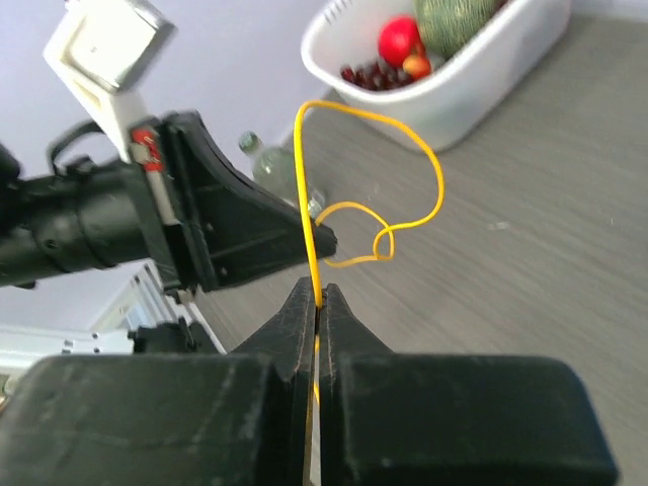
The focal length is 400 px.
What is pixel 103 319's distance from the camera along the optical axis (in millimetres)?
773

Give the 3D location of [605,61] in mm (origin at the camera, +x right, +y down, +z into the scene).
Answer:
(358, -231, 501)

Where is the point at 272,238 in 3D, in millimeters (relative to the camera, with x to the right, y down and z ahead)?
(-32, -3, 241)

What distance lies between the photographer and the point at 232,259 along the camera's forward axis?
238 millimetres

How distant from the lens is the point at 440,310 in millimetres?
466

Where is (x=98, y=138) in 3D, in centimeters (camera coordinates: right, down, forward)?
(-35.8, -16.5, 62.1)

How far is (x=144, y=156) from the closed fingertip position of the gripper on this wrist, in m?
0.109

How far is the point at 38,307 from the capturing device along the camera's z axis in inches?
27.59

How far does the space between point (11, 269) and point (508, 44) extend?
519 millimetres

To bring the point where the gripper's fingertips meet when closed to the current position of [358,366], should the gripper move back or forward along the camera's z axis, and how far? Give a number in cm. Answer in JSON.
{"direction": "back", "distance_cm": 11.4}

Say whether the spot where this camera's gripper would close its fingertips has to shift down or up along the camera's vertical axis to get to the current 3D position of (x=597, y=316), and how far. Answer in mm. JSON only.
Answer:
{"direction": "down", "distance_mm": 55}

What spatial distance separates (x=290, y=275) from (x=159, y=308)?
27.6cm

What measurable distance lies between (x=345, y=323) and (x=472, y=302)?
15.36 inches

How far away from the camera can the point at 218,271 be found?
23.4cm

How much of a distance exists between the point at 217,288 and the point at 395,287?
31.4 cm

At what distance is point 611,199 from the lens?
16.81 inches

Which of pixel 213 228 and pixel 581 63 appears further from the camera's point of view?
pixel 581 63

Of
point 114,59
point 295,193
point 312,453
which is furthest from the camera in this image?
point 295,193

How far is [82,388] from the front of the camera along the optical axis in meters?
0.033

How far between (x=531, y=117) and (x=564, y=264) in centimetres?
21.1

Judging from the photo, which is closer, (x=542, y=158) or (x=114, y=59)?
(x=114, y=59)

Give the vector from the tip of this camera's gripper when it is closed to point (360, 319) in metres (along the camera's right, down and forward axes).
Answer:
(0.048, 0.081, 0.361)

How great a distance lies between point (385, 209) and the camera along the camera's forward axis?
22.31 inches

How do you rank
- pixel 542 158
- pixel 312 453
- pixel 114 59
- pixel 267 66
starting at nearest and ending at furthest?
pixel 312 453 < pixel 114 59 < pixel 542 158 < pixel 267 66

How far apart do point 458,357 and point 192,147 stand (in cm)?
19.3

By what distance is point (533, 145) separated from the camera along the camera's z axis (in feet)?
1.635

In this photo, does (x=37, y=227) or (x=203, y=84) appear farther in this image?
(x=203, y=84)
